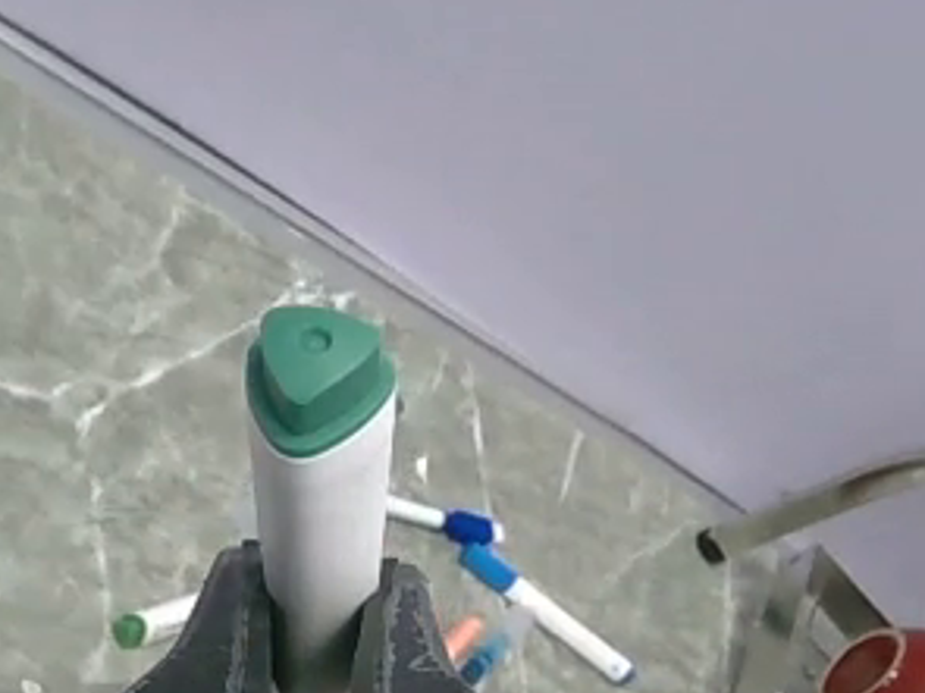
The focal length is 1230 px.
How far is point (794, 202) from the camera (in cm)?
63.4
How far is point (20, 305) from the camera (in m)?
0.501
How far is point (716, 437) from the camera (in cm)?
80.6
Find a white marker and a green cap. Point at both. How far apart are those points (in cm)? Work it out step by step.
White marker: pixel (478, 559), depth ≈ 61.3 cm
Green cap: pixel (318, 368), depth ≈ 10.1 cm
Difference in the image plane ≈ 8.3 cm
Depth difference = 61.3 − 10.1 = 51.2 cm
Straight-line distance = √(difference in the image plane² + depth difference²) = √(8.3² + 51.2²) = 51.9 cm
